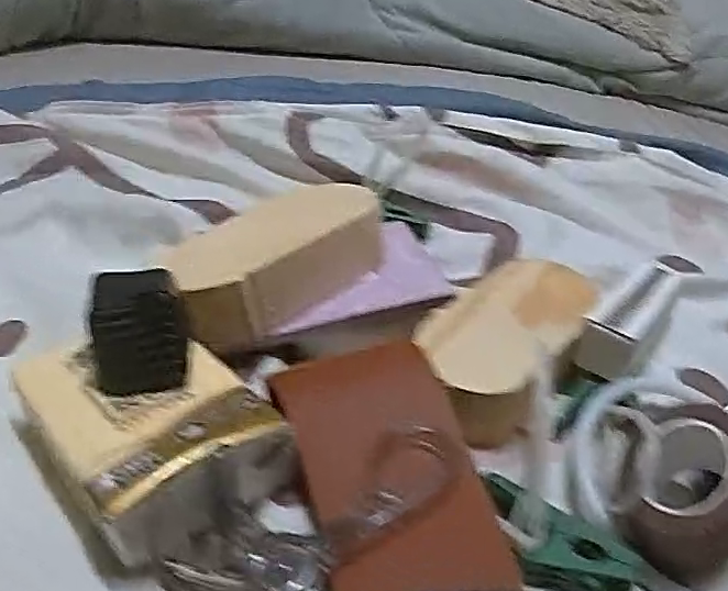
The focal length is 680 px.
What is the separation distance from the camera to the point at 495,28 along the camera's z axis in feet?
1.98

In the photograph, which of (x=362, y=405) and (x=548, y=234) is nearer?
(x=362, y=405)

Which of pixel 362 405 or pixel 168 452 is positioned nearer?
pixel 168 452

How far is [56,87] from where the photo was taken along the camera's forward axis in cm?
43.7

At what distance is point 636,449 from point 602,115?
1.464 feet

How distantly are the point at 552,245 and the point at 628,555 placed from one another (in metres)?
0.16

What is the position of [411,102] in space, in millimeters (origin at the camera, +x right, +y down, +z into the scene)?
(29, -109, 370)

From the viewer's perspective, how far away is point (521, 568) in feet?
0.51

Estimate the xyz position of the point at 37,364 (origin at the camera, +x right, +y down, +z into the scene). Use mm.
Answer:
(-95, 17, 182)

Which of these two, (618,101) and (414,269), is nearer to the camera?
(414,269)

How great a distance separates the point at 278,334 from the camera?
0.709ft

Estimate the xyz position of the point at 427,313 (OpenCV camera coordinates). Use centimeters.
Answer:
(2.1, 0.6, 22.6)

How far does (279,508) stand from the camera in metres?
0.16

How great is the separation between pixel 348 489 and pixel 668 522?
0.275ft

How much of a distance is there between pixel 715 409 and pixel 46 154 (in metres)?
0.32

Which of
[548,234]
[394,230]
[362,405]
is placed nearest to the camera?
[362,405]

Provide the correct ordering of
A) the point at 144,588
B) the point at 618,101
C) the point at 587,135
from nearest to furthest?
the point at 144,588
the point at 587,135
the point at 618,101

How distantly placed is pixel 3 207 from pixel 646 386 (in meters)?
0.29

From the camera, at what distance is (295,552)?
147 mm

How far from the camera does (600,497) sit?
0.17 m

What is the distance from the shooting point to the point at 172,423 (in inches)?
6.28

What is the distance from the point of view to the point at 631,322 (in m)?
0.22

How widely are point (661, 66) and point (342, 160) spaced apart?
0.45 metres
